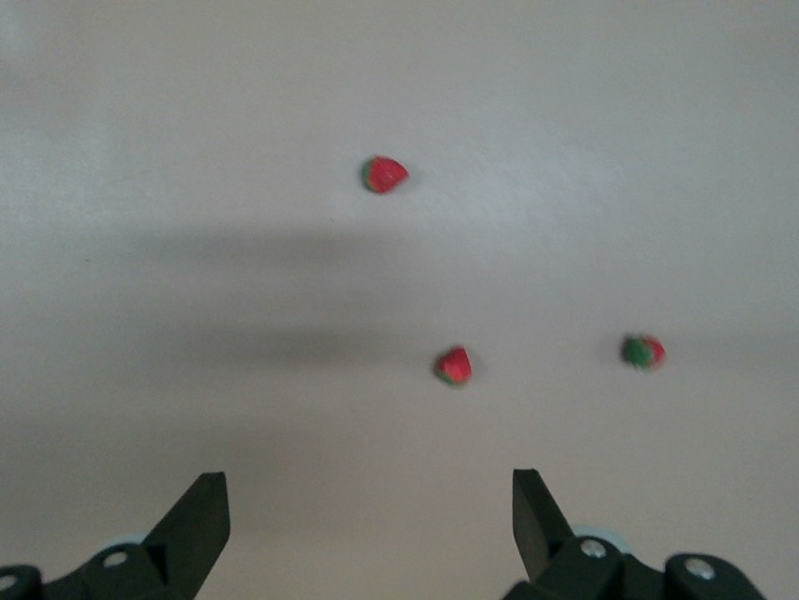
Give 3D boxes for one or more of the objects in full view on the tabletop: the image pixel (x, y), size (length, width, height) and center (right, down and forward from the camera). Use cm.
1. red strawberry: [380, 174], [3.5, 3.1, 1.7], [-1.5, -11.1, 42.7] cm
2. red strawberry: [641, 351], [3.1, 2.6, 2.4], [22.8, 4.8, 44.8] cm
3. red strawberry: [453, 368], [3.3, 3.0, 1.8], [5.1, 6.4, 45.8] cm

